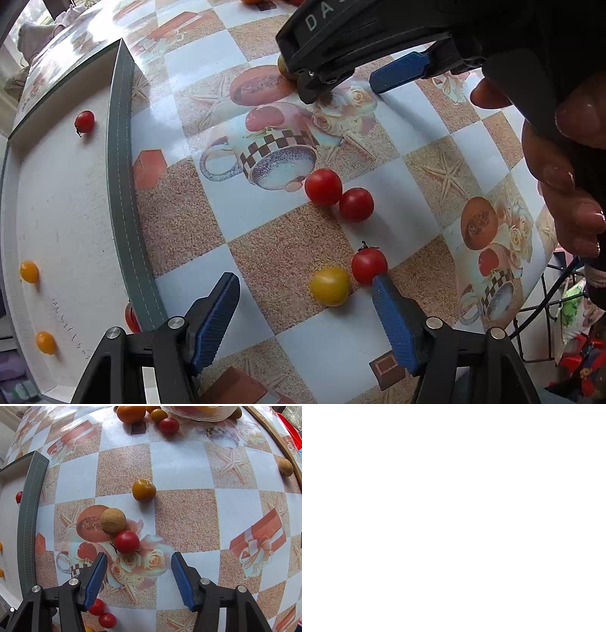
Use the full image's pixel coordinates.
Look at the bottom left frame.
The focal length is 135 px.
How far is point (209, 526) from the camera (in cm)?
12.1
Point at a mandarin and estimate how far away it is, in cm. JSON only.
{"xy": [131, 411], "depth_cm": 12.5}
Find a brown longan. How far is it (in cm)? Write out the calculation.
Location: (113, 521)
Edge pixels: (105, 510), (120, 531)
Size in the image = √((120 − 105)² + (531 − 510)²) = 26 px
Actual size ≈ 2.4 cm
Distance = focal length × actual size / size in the image = 135 × 2.4 / 26 = 12.5 cm
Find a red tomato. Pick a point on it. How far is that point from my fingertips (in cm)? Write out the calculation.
Where the fingertips would meet: at (139, 558), depth ≈ 12.9 cm
Red tomato: at (126, 542), depth ≈ 11.6 cm
Ahead = object depth − fingertip depth = 11.6 − 12.9 = -1.3 cm
Right of the fingertips ≈ -1.2 cm
Down from the fingertips ≈ -1.8 cm
Straight-line distance = √(ahead² + right² + down²) = √((-1.3)² + (-1.2)² + (-1.8)²) = 2.5 cm
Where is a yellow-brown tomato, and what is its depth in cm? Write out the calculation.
Location: (144, 490)
Edge pixels: (132, 490), (156, 490)
Size in the image = 156 − 132 = 24 px
Actual size ≈ 2.2 cm
Distance = focal length × actual size / size in the image = 135 × 2.2 / 24 = 12.4 cm
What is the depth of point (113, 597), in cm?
13.1
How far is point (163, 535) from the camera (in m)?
0.129
